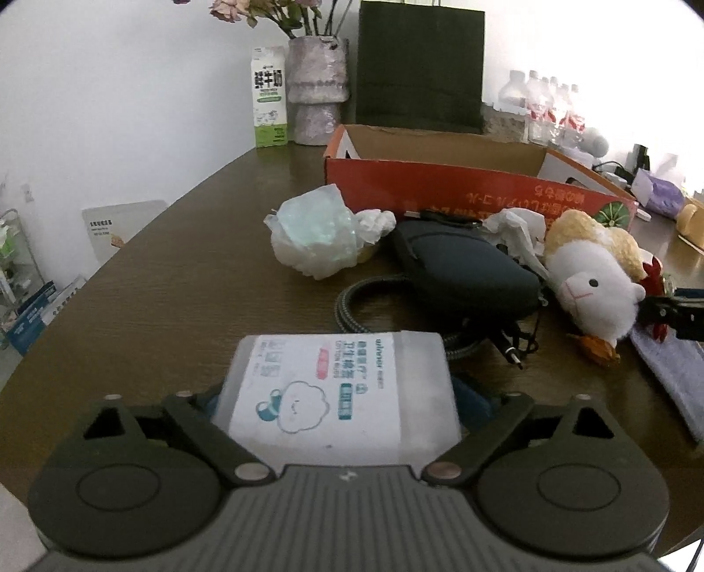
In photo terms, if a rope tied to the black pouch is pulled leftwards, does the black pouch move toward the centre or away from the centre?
toward the centre
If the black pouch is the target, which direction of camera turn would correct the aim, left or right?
right
